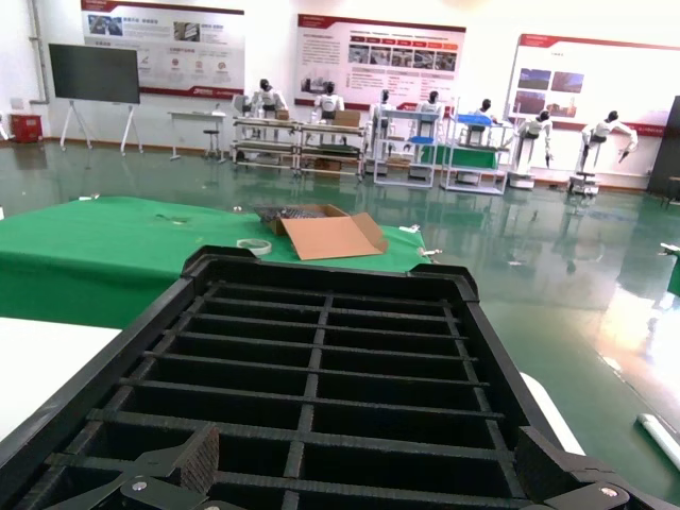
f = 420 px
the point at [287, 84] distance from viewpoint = 6.33 m
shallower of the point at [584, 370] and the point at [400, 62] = the point at [584, 370]
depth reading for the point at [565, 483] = 0.11 m
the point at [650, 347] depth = 2.32 m
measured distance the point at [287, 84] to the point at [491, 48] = 3.01 m
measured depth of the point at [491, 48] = 5.85 m
